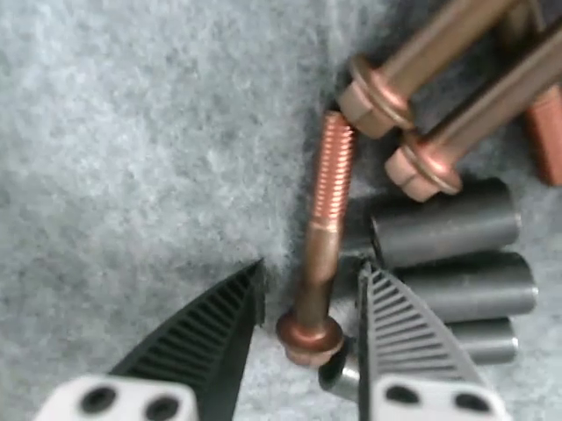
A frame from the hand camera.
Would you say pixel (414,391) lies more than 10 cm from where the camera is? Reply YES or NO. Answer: NO
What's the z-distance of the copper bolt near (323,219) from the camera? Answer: 9.5 cm
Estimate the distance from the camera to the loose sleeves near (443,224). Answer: 8.9 cm
